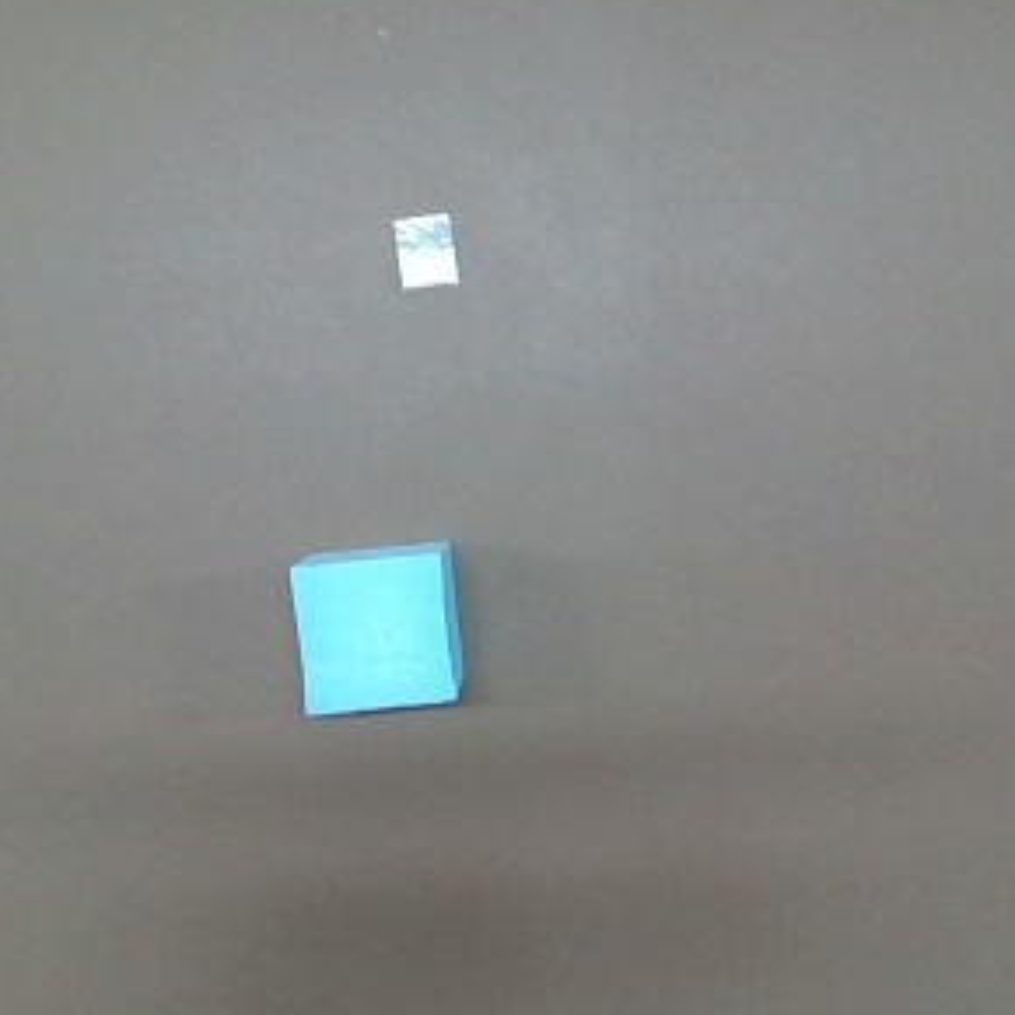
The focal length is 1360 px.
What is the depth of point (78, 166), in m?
0.573
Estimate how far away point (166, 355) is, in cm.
58.2
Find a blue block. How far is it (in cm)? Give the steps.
Position in the image: (376, 610)
Edges: (370, 552), (386, 709)
Size in pixels = sqrt((386 - 370)**2 + (709 - 552)**2) = 158 px
Real size ~ 6.4 cm
Distance = focal length * real size / size in pixels = 1360 * 6.4 / 158 = 55.1 cm
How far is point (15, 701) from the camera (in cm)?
59.8
